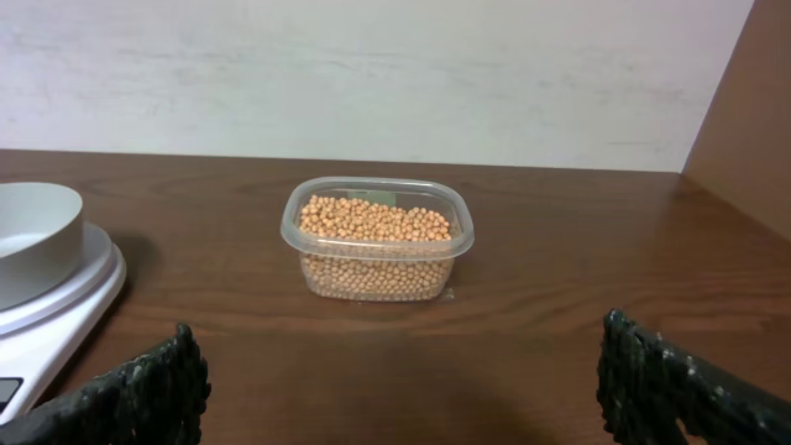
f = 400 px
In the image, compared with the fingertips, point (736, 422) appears lower.
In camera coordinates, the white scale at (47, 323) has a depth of 27.5 cm.
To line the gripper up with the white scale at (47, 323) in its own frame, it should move 24.0 cm to the left and 10.8 cm down.
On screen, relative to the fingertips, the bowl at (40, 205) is higher.
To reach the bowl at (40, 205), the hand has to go left.
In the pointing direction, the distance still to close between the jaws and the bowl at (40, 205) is 22.2 cm.
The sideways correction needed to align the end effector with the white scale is 24.0 cm to the left.
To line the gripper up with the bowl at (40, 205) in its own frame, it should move 28.5 cm to the left and 5.1 cm down.
